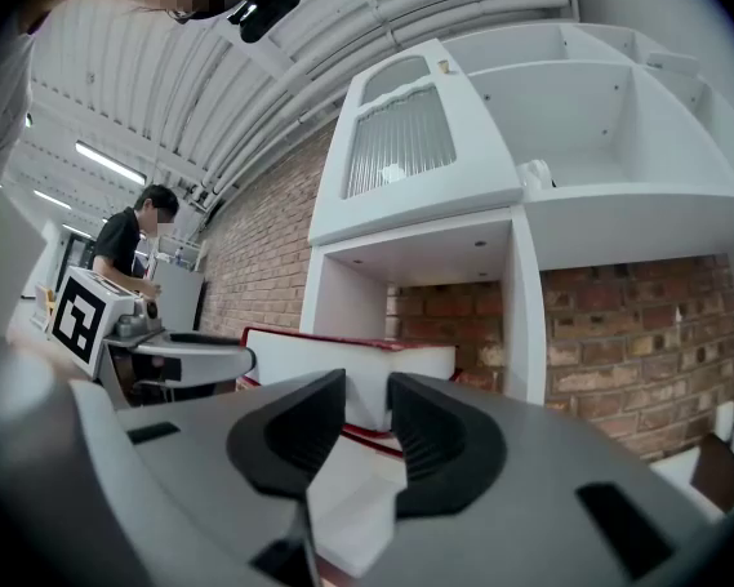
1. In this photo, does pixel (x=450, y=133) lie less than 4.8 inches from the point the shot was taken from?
no
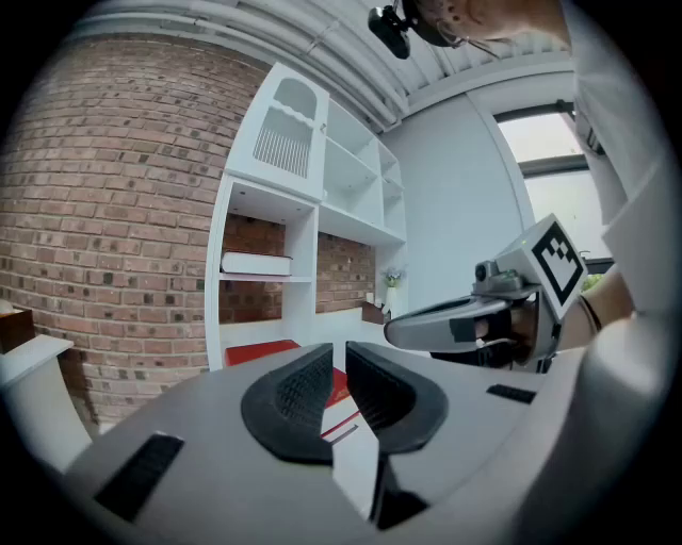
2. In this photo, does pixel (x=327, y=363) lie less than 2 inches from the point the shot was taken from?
no
